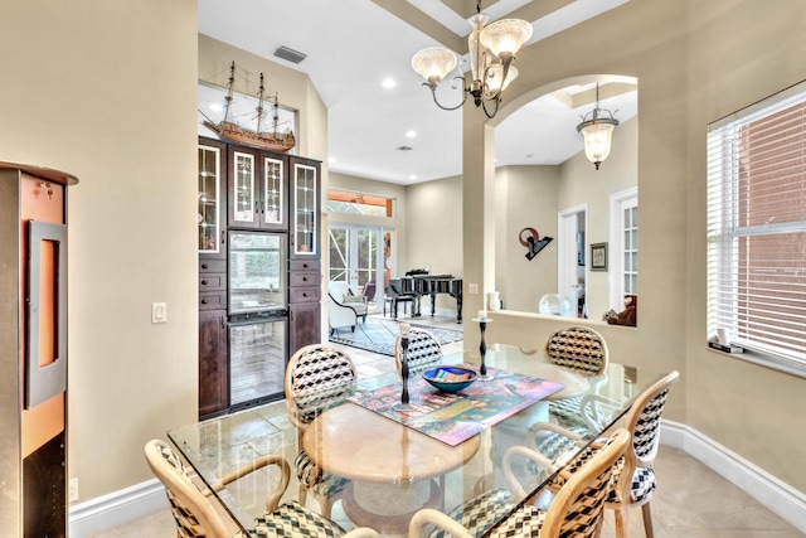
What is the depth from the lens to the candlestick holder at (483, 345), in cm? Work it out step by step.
Edges: (483, 315), (480, 376)
Actual size parallel to the image plane ≈ 36.1 cm
Size in pixels = √((483 - 480)² + (376 - 315)²) = 61 px
Focal length ≈ 380 px
Depth = focal length · actual size / size in pixels = 380 · 36.1 / 61 = 224.9 cm
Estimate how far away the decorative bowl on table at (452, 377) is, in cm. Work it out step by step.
Edges: (423, 377), (476, 377)
Actual size parallel to the image plane ≈ 28.1 cm
Size in pixels = 476 - 423 = 53 px
Depth = focal length · actual size / size in pixels = 380 · 28.1 / 53 = 201.5 cm
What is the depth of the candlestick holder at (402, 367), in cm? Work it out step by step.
Edges: (402, 331), (403, 404)
Actual size parallel to the image plane ≈ 33.9 cm
Size in pixels = √((403 - 402)² + (404 - 331)²) = 73 px
Depth = focal length · actual size / size in pixels = 380 · 33.9 / 73 = 176.5 cm
